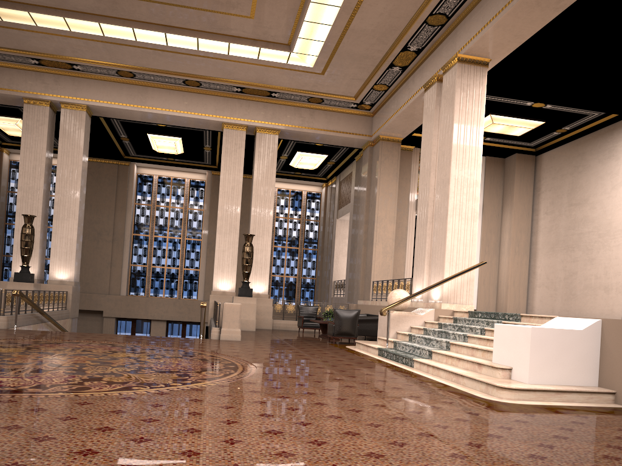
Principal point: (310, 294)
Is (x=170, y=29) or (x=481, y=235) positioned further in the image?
(x=481, y=235)

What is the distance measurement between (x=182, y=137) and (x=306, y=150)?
4.47 metres

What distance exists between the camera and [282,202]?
80.4ft

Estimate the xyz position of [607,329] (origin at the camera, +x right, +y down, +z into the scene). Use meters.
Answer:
(3.49, 0.42, 6.31)

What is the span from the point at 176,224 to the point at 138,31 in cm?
1112

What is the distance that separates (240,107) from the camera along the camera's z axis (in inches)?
656

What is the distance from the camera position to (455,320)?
1042cm

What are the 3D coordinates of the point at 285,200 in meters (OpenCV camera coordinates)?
(-1.18, -4.31, 24.53)

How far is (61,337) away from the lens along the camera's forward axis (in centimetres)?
967

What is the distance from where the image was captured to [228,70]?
15064 millimetres

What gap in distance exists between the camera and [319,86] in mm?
15799

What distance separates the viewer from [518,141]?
1715 centimetres

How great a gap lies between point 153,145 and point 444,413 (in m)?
17.8

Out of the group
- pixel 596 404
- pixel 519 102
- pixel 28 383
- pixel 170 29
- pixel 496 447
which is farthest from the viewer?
pixel 519 102

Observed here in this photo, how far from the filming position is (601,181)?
14946 mm

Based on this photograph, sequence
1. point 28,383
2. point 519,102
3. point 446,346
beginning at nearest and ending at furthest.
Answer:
point 28,383 < point 446,346 < point 519,102

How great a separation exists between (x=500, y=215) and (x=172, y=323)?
1396cm

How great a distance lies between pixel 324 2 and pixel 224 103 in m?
5.99

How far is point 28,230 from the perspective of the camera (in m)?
14.4

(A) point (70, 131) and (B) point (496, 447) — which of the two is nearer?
(B) point (496, 447)

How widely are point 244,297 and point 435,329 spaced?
7.14 metres

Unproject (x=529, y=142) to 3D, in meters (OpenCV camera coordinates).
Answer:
(7.01, -4.87, 17.13)

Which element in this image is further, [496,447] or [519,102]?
[519,102]
